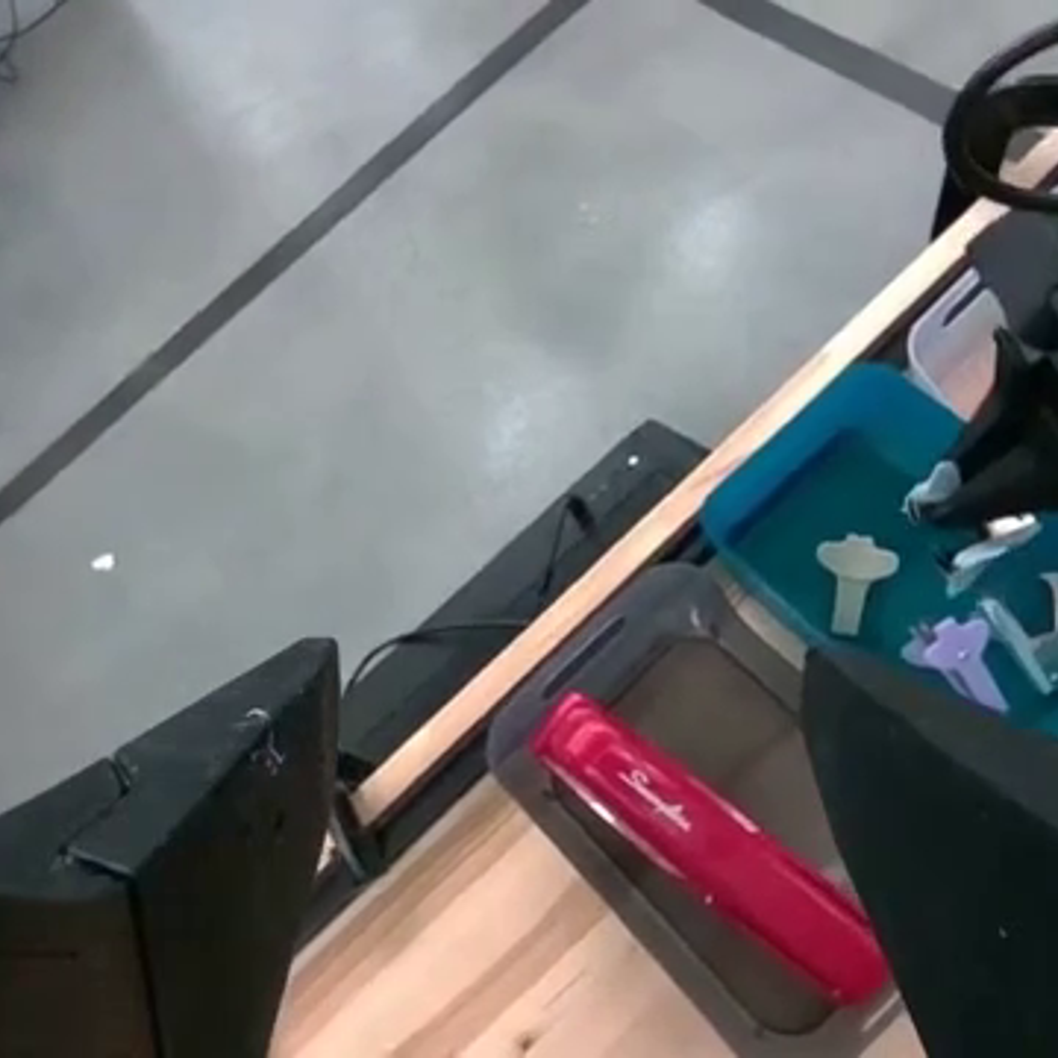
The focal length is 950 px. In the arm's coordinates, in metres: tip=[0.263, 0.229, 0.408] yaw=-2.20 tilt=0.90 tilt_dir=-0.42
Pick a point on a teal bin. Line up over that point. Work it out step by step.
Teal bin: at (953, 574)
Where the gripper would land: (720, 981)
Error right in the image ≈ 0.137 m
Error up in the image ≈ 0.186 m
Image right, in the arm's axes = (cos(yaw), sin(yaw)) = (cos(-2.20), sin(-2.20)) = (-0.589, -0.808)
Image up, in the arm's axes = (-sin(yaw), cos(yaw)) = (0.808, -0.589)
Move = error right * image right + error up * image up = 0.137 * (-0.589, -0.808) + 0.186 * (0.808, -0.589) = (0.070, -0.220) m
Goal = tip + move = (0.263, 0.229) + (0.070, -0.220) = (0.333, 0.009) m
Distance to move = sqrt(0.070^2 + (-0.220)^2) = 0.231 m
Lined up before moving (within 0.02 m)? 0.231 >= 0.02, so no
